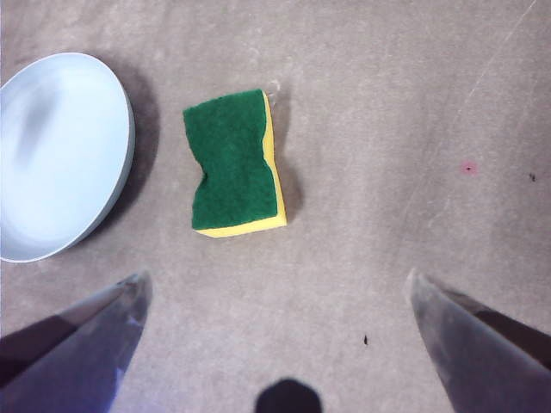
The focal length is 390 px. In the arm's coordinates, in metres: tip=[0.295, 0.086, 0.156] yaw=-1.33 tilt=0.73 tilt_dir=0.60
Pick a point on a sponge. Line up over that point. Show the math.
Sponge: pixel (238, 200)
Where the gripper would land: (343, 305)
Offset right in the image ≈ -0.061 m
Offset up in the image ≈ 0.065 m
Image right, in the arm's axes = (cos(yaw), sin(yaw)) = (cos(-1.33), sin(-1.33)) = (0.238, -0.971)
Image up, in the arm's axes = (-sin(yaw), cos(yaw)) = (0.971, 0.238)
Move = offset right × image right + offset up × image up = -0.061 × (0.238, -0.971) + 0.065 × (0.971, 0.238) = (0.049, 0.075) m
Goal = tip + move = (0.295, 0.086) + (0.049, 0.075) = (0.344, 0.161) m
Length of the move = √(0.049² + 0.075²) = 0.090 m
Lined up before moving (within 0.02 m)? 0.090 ≥ 0.02, so no
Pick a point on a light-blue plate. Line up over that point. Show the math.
Light-blue plate: pixel (67, 120)
Where the gripper would land: (343, 305)
Offset right in the image ≈ -0.259 m
Offset up in the image ≈ 0.174 m
Image right, in the arm's axes = (cos(yaw), sin(yaw)) = (cos(-1.33), sin(-1.33)) = (0.238, -0.971)
Image up, in the arm's axes = (-sin(yaw), cos(yaw)) = (0.971, 0.238)
Move = offset right × image right + offset up × image up = -0.259 × (0.238, -0.971) + 0.174 × (0.971, 0.238) = (0.107, 0.293) m
Goal = tip + move = (0.295, 0.086) + (0.107, 0.293) = (0.402, 0.379) m
Length of the move = √(0.107² + 0.293²) = 0.312 m
Lined up before moving (within 0.02 m)? 0.312 ≥ 0.02, so no
